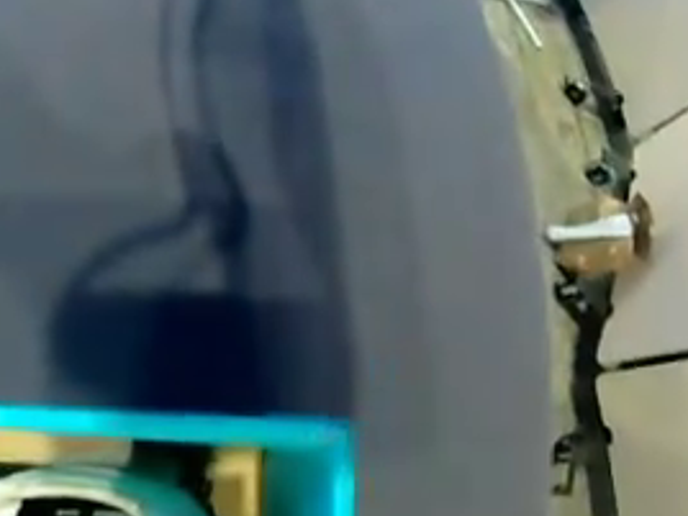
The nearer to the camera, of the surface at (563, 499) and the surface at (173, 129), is the surface at (173, 129).
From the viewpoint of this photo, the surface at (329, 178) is 0.396 m away.
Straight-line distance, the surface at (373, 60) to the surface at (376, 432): 0.299 m.
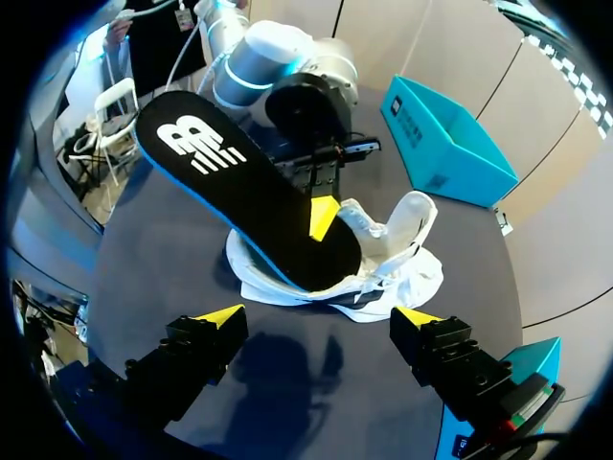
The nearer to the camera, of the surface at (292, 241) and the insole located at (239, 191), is the insole located at (239, 191).
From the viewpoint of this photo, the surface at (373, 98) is 0.594 m away.
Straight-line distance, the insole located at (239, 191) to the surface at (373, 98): 0.716 m.
